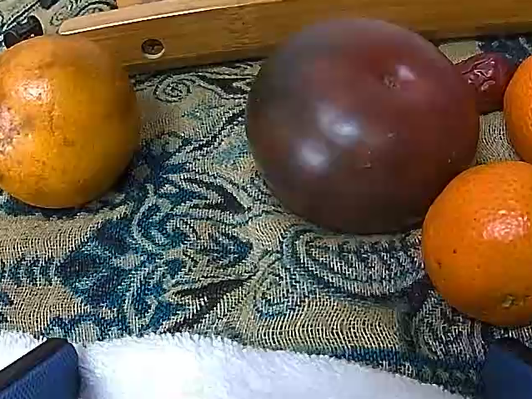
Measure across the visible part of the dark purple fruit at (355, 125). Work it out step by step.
Real size ≈ 6.0 cm
Opposite edges: (286, 207), (427, 42)
Size in pixels = √((427 - 286)² + (207 - 42)²) = 217 px
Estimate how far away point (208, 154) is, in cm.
19.7
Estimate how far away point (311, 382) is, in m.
0.117
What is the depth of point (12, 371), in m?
0.106
